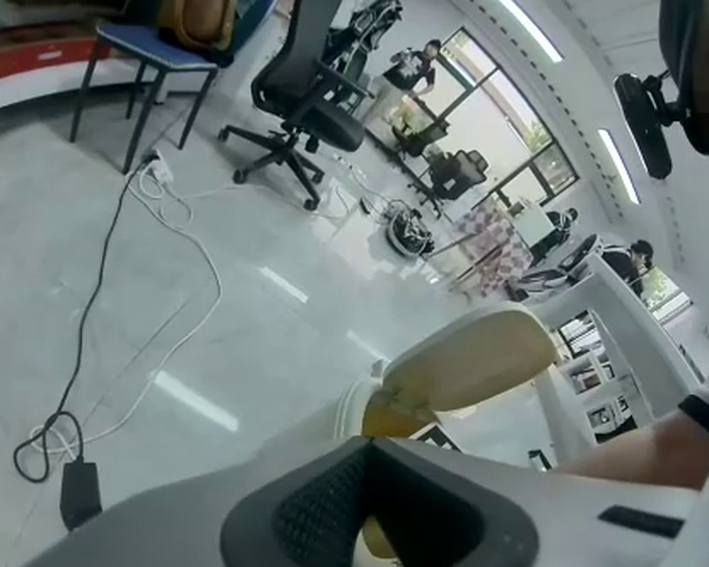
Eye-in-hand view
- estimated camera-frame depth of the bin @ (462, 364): 0.32 meters
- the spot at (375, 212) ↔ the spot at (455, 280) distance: 1.07 meters
